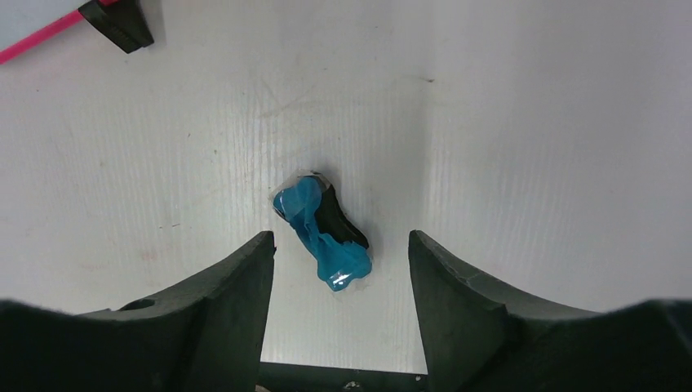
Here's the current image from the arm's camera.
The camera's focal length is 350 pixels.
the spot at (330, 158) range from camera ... 9 inches.
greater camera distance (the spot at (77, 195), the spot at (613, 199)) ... The spot at (77, 195).
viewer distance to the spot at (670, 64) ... 8 inches.
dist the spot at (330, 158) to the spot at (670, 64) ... 8 inches.
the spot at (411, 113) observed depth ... 9 inches.
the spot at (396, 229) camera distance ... 9 inches.
